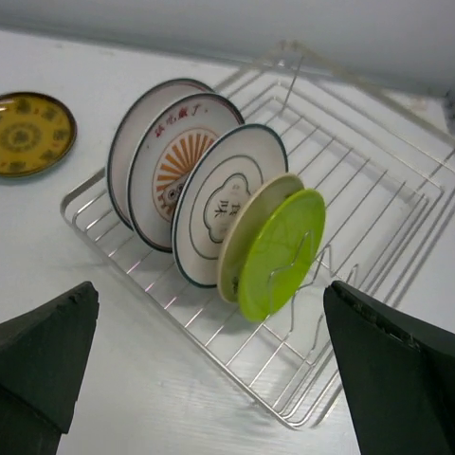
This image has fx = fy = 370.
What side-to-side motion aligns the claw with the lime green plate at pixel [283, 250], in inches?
right 2.8
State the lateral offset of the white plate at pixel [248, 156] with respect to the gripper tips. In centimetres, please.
right 3.9
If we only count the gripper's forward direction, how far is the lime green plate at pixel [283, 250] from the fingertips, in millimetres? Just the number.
144
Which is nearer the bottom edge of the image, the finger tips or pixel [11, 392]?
pixel [11, 392]
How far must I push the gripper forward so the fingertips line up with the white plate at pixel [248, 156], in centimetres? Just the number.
22.2
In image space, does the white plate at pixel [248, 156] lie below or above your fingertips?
above
